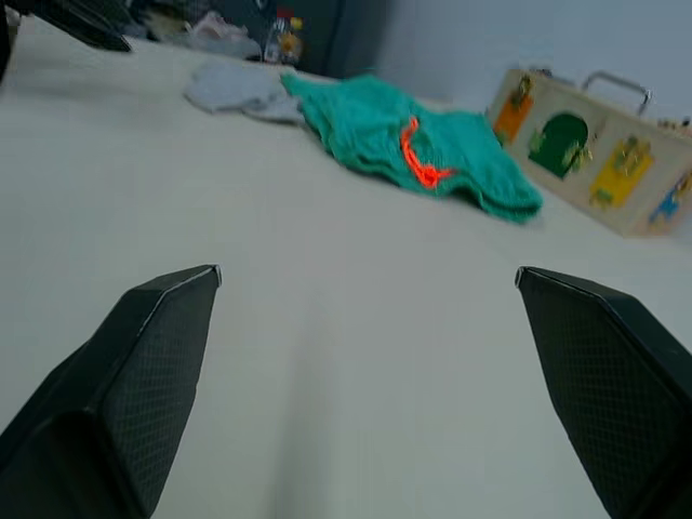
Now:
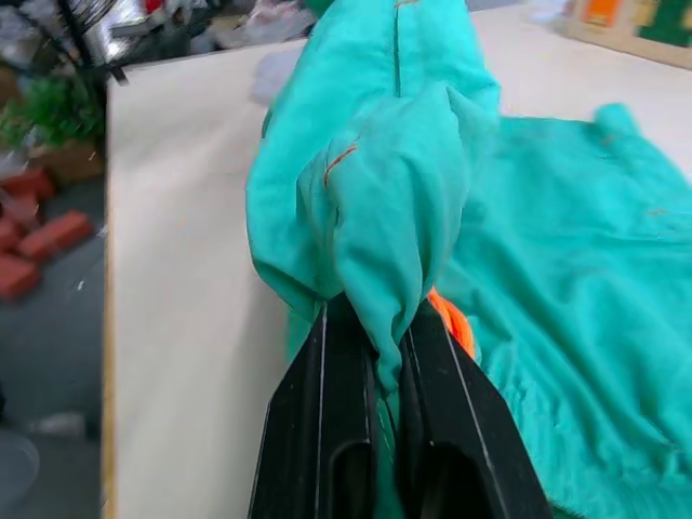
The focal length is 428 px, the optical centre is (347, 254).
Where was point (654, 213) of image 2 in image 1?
hidden
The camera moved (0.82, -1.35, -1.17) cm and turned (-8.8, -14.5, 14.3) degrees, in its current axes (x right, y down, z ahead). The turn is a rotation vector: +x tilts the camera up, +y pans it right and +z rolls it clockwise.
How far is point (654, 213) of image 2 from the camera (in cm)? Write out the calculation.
Same point in image 1: hidden, so can't triangulate
Estimated depth ≈ 25.1 cm
